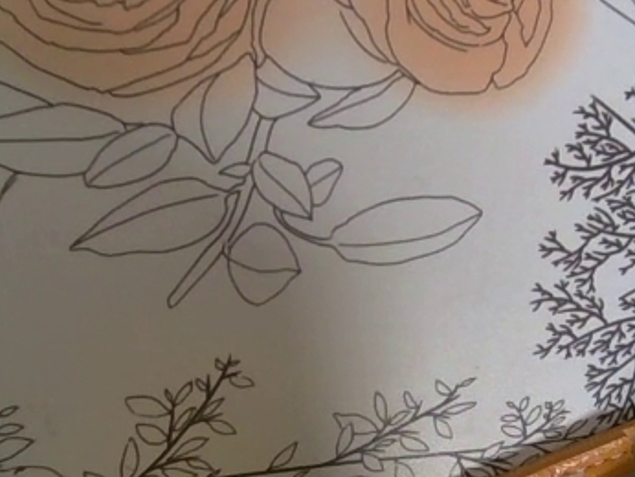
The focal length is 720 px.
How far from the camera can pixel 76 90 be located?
7.8 cm

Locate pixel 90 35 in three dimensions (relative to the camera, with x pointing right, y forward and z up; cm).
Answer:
(-2.4, 7.8, 2.2)

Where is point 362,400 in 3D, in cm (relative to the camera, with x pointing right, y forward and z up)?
(0.6, 9.3, -2.1)

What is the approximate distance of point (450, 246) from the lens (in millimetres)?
93

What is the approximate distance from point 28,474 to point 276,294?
3.6cm

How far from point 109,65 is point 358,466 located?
5.9cm

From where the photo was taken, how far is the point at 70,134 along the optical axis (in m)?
0.078

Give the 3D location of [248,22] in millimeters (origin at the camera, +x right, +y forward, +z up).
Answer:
(-8, 82, 24)

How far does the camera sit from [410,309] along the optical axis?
0.305 ft

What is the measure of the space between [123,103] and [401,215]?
1.41 inches

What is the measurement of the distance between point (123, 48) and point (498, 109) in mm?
46

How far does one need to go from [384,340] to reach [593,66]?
0.149 feet

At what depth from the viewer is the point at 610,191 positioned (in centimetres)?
9.9

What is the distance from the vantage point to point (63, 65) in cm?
7.7

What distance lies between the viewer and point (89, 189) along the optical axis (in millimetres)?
80

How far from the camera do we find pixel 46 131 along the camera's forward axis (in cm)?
7.8

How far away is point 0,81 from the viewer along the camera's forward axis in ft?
0.249
